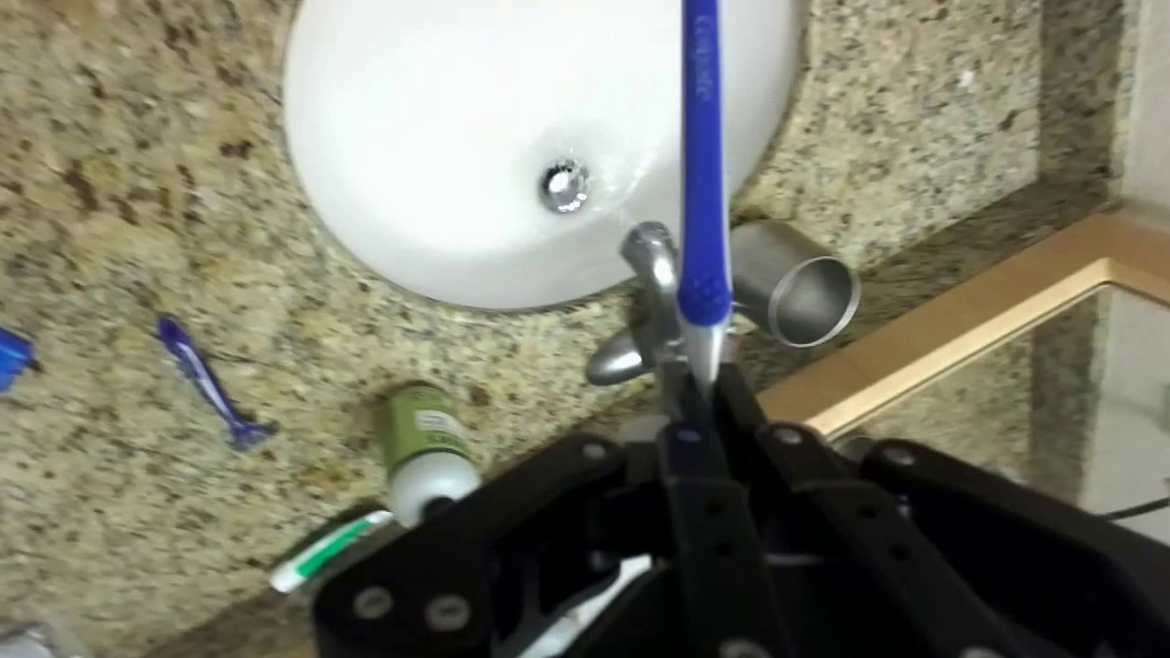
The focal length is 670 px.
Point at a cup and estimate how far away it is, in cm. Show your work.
Location: (776, 265)
Opposite edges: (758, 326), (813, 241)
Size in the image = √((813 − 758)² + (326 − 241)²) = 101 px
Real size ≈ 8.3 cm
Distance from the camera = focal length × real size ÷ size in the image = 670 × 8.3 ÷ 101 = 55.1 cm
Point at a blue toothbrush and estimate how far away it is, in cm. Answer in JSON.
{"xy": [704, 165], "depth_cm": 15.5}
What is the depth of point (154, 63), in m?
0.415
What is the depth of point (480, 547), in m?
0.093
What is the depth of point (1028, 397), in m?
0.844
